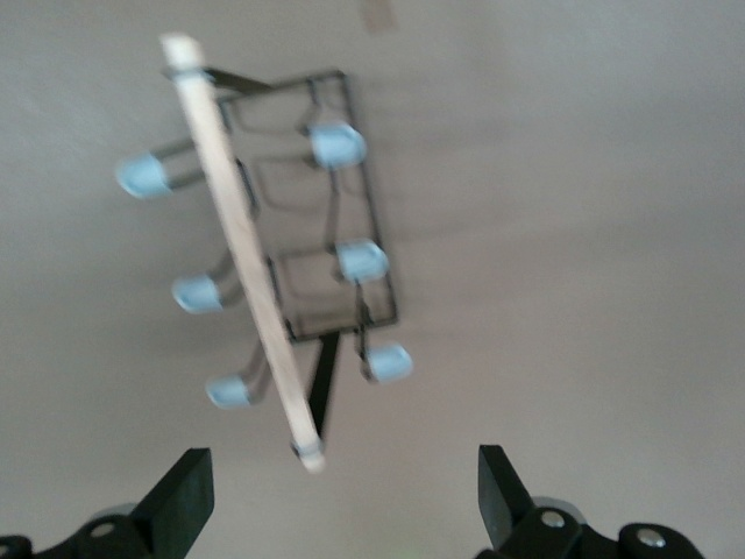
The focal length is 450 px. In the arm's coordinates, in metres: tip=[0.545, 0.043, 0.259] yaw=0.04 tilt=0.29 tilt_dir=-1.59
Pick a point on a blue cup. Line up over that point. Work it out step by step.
Blue cup: at (340, 146)
Spot straight below the gripper: (369, 244)
Offset right in the image ~ -0.009 m
Offset up in the image ~ 0.099 m
Image right, in the arm's axes = (cos(yaw), sin(yaw)) = (cos(0.04), sin(0.04)) = (0.999, 0.040)
Image up, in the arm's axes = (-sin(yaw), cos(yaw)) = (-0.040, 0.999)
Move = offset right * image right + offset up * image up = -0.009 * (0.999, 0.040) + 0.099 * (-0.040, 0.999) = (-0.013, 0.099) m
New position = tip + move = (0.545, 0.043) + (-0.013, 0.099) = (0.532, 0.142) m
Length of the move = sqrt((-0.013)**2 + 0.099**2) = 0.100 m
Lined up already (within 0.02 m)? 0.100 >= 0.02, so no
